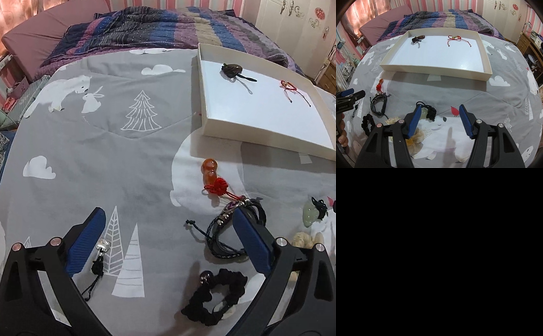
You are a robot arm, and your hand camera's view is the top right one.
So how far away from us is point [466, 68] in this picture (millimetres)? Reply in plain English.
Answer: The estimated depth of point [466, 68] from the camera is 208 mm.
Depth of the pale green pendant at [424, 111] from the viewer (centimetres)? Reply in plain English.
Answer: In camera coordinates, the pale green pendant at [424, 111] has a depth of 16.1 cm.
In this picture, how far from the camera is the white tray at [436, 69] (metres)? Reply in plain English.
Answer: Seen from the camera, the white tray at [436, 69] lies at a depth of 0.182 m.
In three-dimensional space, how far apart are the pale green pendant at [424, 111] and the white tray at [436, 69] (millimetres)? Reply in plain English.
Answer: The white tray at [436, 69] lies at a distance from the pale green pendant at [424, 111] of about 98 mm.
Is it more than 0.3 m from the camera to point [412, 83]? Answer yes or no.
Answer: no
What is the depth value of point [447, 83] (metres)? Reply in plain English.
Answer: Relative to the camera, point [447, 83] sits at a depth of 0.192 m.
